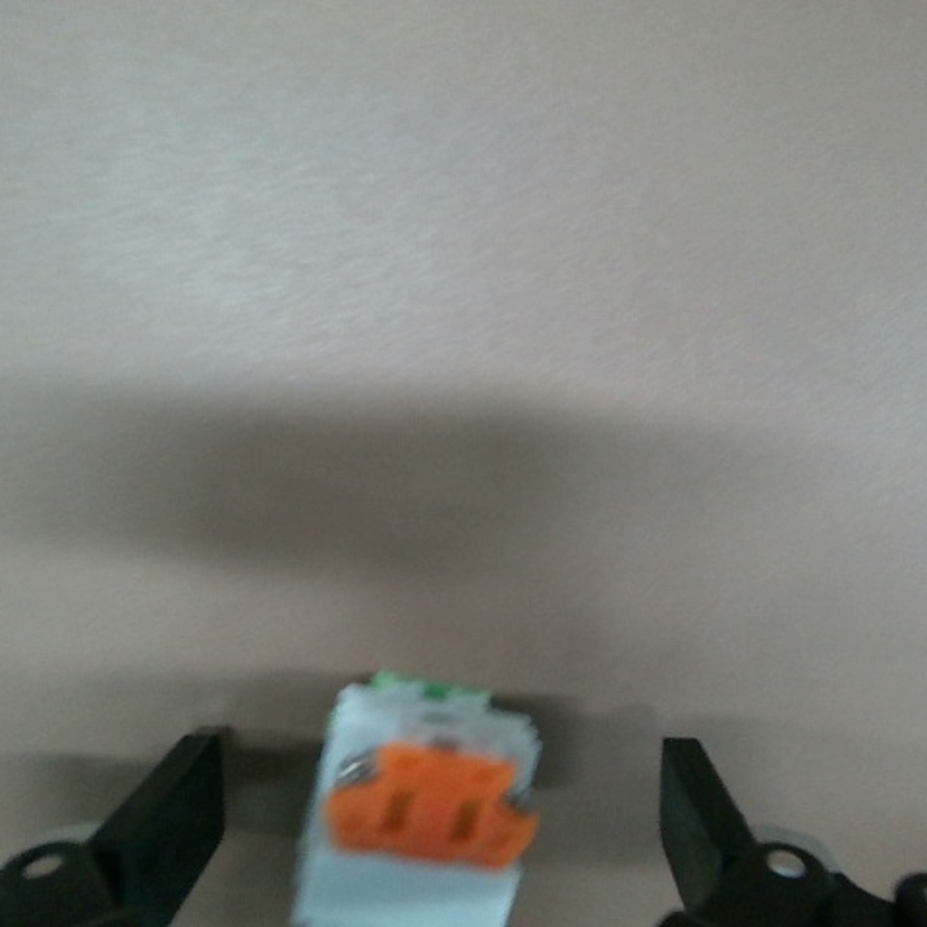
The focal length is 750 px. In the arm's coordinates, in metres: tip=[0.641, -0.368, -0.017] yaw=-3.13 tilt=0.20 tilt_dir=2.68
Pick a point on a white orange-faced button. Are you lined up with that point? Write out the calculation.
White orange-faced button: pixel (423, 823)
Going straight down, the gripper lands at: (443, 754)
Offset right in the image: about -0.007 m
Offset up in the image: about 0.004 m
Image right, in the arm's axes = (cos(yaw), sin(yaw)) = (cos(-3.13), sin(-3.13)) = (-1.000, -0.012)
Image up, in the arm's axes = (-sin(yaw), cos(yaw)) = (0.012, -1.000)
Move = offset right * image right + offset up * image up = -0.007 * (-1.000, -0.012) + 0.004 * (0.012, -1.000) = (0.007, -0.004) m
Target = tip + move = (0.641, -0.368) + (0.007, -0.004) = (0.648, -0.372) m
Distance to move = sqrt(0.007^2 + (-0.004)^2) = 0.008 m
Lined up (within 0.02 m)? 0.008 < 0.02, so yes
